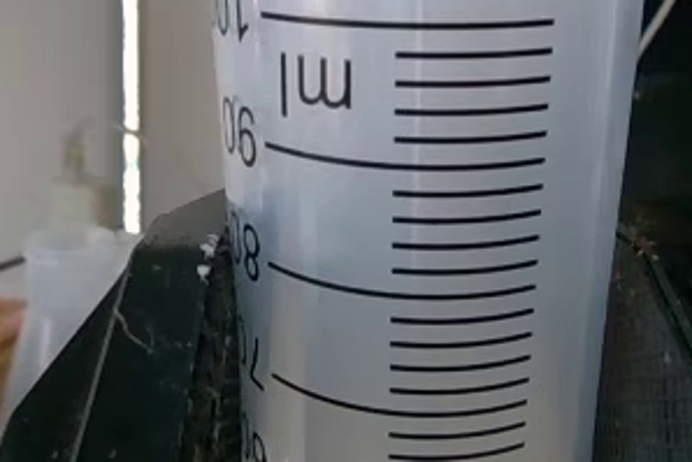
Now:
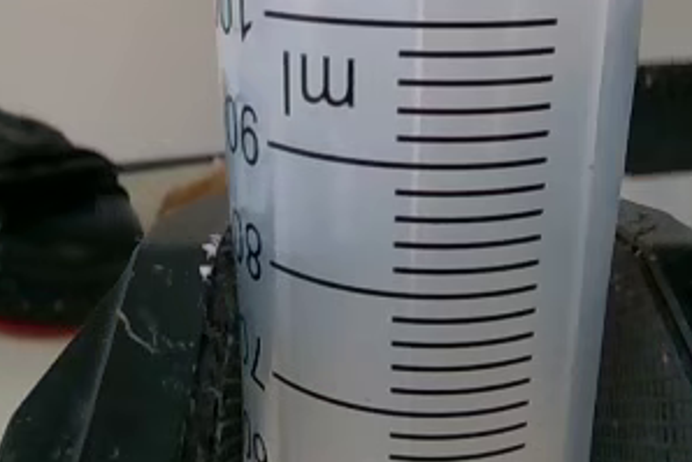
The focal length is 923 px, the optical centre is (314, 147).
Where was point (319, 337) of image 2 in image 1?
moved
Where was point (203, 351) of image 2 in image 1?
on the gripper
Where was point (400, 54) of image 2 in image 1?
moved
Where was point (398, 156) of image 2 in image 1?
moved
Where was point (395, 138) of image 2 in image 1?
moved
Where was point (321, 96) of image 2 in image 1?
moved
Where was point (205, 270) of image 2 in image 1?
on the gripper
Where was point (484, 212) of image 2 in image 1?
moved
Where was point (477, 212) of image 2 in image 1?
moved
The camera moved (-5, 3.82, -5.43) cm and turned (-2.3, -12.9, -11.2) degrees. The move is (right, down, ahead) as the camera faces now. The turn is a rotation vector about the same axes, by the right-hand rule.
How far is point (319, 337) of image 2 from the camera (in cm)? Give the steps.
Same point in image 1: it moved, so can't triangulate
Depth ≈ 7.8 cm
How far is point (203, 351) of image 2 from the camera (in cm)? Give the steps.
Same point in image 1: it moves with the camera, so can't triangulate
Depth ≈ 7.0 cm
